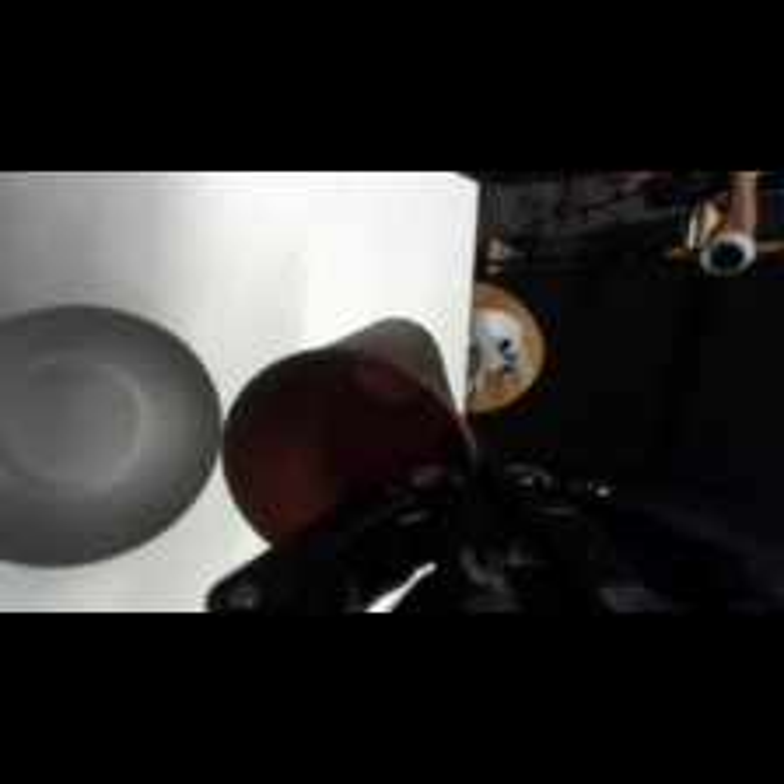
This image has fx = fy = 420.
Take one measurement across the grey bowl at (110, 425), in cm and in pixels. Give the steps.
True size ≈ 16.5 cm
Edges: (110, 313), (110, 554)
Size in the image = 554 - 313 = 241 px
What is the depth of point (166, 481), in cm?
33.0
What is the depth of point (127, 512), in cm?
31.3
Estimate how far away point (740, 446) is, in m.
0.621
